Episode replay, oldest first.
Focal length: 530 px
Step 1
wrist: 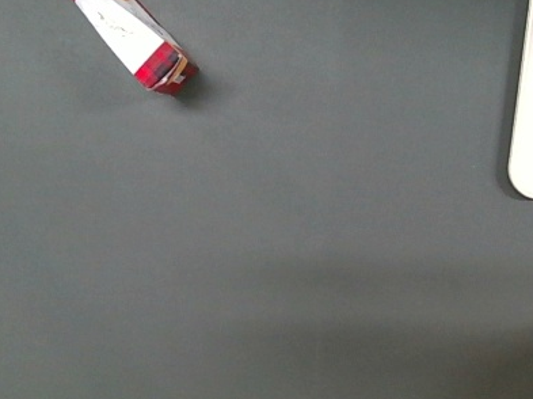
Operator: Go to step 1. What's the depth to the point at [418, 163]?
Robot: 0.561 m.
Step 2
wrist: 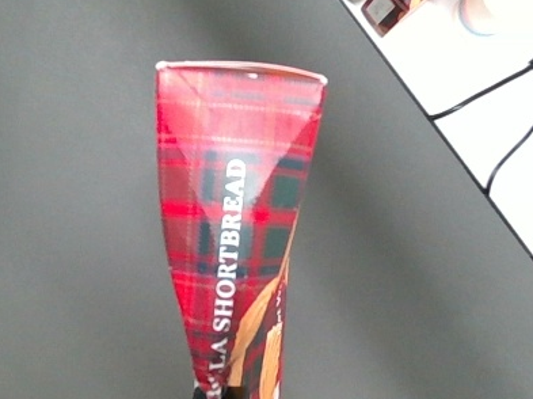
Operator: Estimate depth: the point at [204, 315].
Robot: Looks like 0.128 m.
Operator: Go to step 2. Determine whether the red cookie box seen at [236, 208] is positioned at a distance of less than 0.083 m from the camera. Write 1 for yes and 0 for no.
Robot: 0
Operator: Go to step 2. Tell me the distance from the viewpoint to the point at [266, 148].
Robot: It's about 0.125 m away.
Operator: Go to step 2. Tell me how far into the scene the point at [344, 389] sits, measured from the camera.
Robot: Somewhere near 0.561 m.
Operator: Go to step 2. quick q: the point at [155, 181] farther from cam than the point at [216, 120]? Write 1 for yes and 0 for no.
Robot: 1
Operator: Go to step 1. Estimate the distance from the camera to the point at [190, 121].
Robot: That's 0.550 m.
